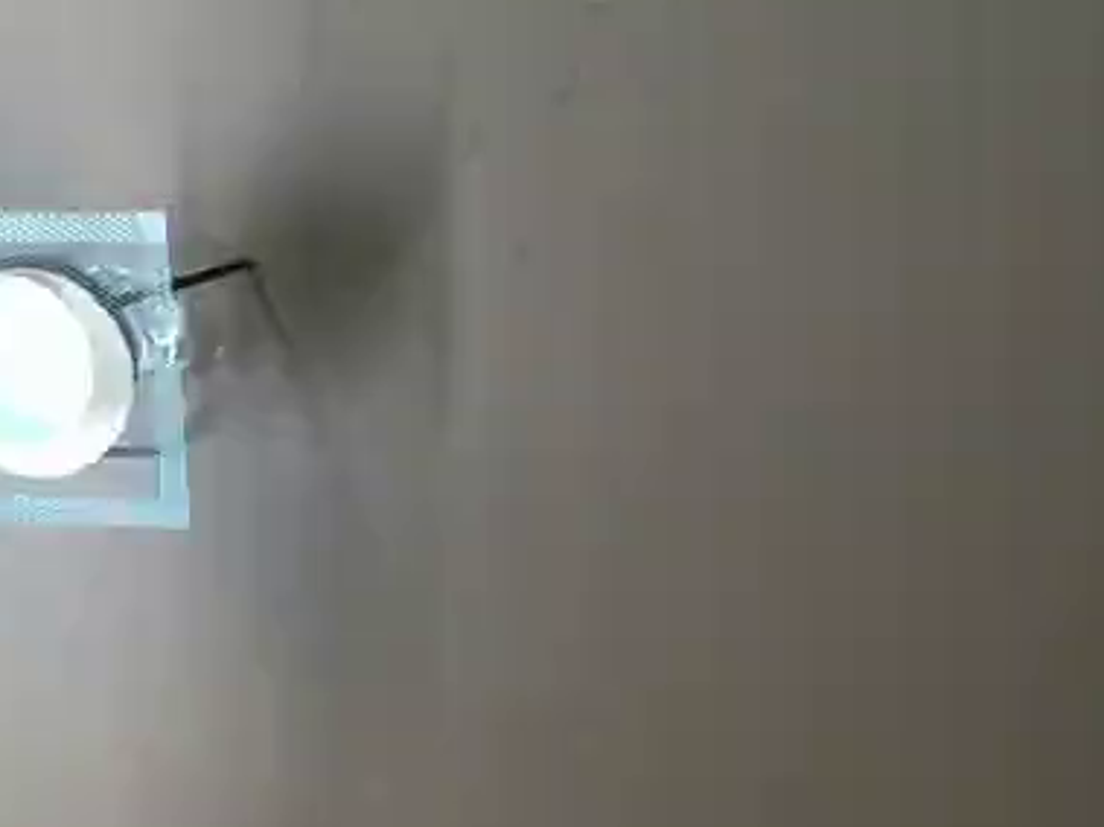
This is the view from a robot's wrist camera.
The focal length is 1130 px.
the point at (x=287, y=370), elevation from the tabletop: 0.000 metres
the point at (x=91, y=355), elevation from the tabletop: 0.134 metres
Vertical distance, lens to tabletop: 0.564 metres
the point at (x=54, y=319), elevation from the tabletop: 0.137 metres
